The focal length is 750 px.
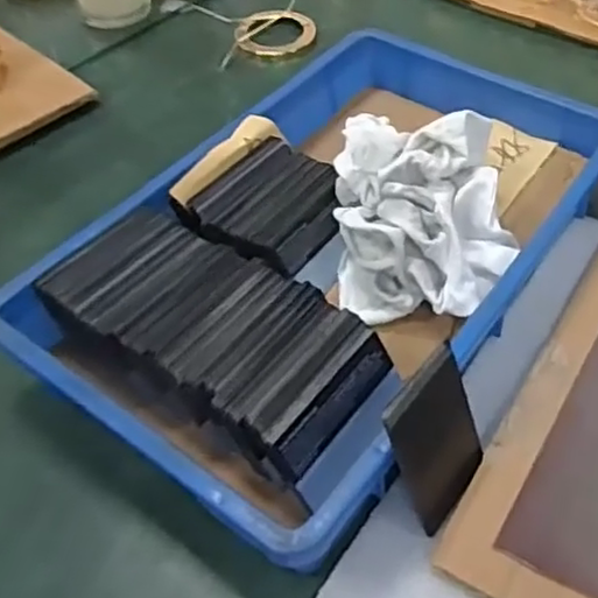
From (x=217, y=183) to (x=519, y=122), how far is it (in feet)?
0.77

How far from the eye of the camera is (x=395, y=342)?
47.2cm

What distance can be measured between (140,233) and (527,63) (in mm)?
416

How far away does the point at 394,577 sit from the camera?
0.40m

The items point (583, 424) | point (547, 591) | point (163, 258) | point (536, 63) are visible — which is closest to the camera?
point (547, 591)

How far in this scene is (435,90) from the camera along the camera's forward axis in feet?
1.98

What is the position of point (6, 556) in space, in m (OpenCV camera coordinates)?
(-0.141, 0.125, 0.436)

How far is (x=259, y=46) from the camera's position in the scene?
0.71m

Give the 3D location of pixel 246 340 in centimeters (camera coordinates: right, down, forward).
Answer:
(-2.6, 2.1, 43.6)

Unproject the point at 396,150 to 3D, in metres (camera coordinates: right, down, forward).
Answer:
(0.062, -0.093, 0.460)

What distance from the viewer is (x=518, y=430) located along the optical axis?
0.42 m

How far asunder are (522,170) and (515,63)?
213 millimetres

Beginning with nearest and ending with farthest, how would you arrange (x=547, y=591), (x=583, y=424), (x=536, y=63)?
(x=547, y=591) → (x=583, y=424) → (x=536, y=63)

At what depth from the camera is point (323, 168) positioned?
51.6 centimetres

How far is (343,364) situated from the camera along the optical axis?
414 mm

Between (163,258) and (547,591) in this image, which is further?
(163,258)

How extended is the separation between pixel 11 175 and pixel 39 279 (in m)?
0.18

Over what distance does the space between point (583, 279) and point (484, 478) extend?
0.521ft

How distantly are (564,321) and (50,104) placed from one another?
45.6 centimetres

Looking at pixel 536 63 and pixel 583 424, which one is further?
pixel 536 63

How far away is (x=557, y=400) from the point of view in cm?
43.0

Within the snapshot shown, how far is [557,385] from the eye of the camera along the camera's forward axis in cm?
43.6
